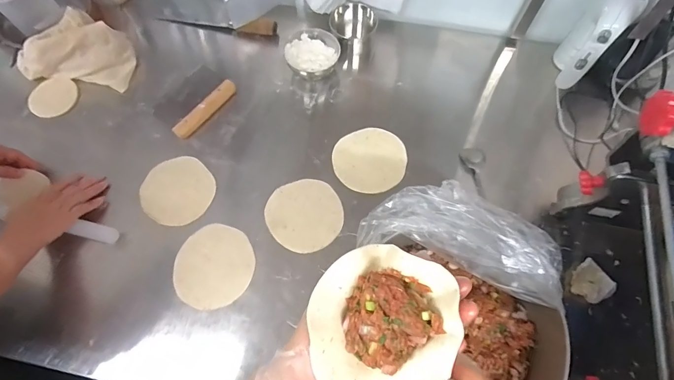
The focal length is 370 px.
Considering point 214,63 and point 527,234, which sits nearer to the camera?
point 527,234

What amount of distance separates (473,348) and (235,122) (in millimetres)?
571

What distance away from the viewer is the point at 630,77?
2.252 ft

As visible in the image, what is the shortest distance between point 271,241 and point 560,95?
0.640m

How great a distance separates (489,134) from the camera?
1.077 metres

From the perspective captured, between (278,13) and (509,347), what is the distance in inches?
29.59

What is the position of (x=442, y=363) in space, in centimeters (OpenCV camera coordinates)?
(7.4, 12.3, 26.5)

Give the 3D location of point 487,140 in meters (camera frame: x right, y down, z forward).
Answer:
(0.435, -0.143, 1.083)

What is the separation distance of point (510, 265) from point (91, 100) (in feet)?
2.753

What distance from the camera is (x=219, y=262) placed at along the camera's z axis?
0.618 m

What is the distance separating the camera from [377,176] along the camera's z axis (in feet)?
2.236

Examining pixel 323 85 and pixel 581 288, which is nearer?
pixel 581 288

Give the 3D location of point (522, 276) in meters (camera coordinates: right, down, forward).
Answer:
(0.210, 0.097, 0.424)

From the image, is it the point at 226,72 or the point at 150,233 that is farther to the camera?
the point at 226,72

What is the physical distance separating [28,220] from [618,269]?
37.54 inches

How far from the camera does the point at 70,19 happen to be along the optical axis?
712 millimetres

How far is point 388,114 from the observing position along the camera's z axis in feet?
3.423

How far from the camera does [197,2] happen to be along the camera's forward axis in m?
0.847

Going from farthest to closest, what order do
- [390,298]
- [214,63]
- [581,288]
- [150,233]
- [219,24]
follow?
[214,63] > [219,24] > [150,233] > [581,288] > [390,298]

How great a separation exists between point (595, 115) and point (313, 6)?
617 mm

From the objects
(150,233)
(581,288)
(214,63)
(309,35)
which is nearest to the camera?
(581,288)

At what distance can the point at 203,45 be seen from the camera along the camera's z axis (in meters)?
1.009

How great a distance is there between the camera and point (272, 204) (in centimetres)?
66.0
